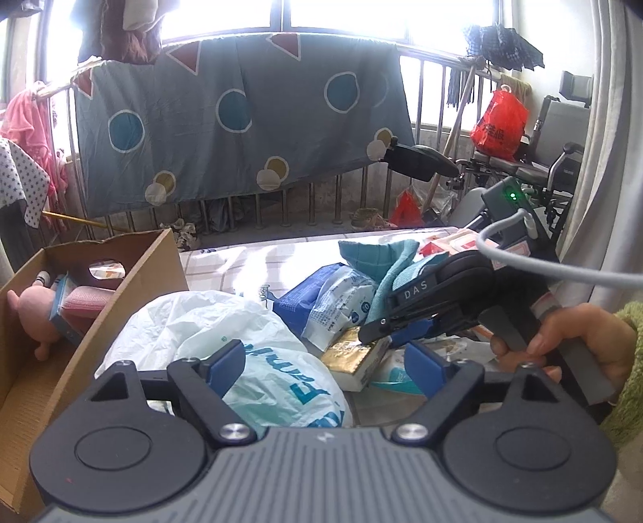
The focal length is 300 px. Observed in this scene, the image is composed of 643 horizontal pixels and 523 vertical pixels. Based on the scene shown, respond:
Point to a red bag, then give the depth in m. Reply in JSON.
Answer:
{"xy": [500, 125], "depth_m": 1.010}

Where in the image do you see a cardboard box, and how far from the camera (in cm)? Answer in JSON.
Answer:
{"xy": [133, 278], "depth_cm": 26.1}

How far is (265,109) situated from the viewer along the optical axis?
124.3cm

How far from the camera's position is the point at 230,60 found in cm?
107.8

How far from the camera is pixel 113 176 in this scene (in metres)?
1.21

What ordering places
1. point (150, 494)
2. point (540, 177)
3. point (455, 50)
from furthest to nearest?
point (455, 50)
point (540, 177)
point (150, 494)

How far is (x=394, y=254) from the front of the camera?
1.258 ft

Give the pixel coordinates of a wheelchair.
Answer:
(555, 161)

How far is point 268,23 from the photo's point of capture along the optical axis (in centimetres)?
119.3

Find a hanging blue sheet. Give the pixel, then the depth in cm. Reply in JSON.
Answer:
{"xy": [241, 117], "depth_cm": 123.3}

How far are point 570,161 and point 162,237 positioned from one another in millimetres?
1330

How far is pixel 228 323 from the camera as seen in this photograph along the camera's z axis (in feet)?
0.67

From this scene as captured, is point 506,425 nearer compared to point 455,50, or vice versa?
point 506,425

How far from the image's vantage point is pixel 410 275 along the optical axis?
32.7cm

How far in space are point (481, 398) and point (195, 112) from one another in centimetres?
151.1

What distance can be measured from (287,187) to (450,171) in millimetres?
813

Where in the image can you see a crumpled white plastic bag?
(222, 339)

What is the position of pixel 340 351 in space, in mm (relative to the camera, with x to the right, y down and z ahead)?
(15, 74, 279)

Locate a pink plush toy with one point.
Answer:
(32, 306)

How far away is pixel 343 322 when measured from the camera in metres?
0.32

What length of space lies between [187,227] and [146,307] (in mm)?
1276

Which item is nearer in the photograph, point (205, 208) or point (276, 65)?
point (276, 65)

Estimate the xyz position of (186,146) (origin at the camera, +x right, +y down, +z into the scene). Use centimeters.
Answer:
(-67.3, -62.1, 124.6)
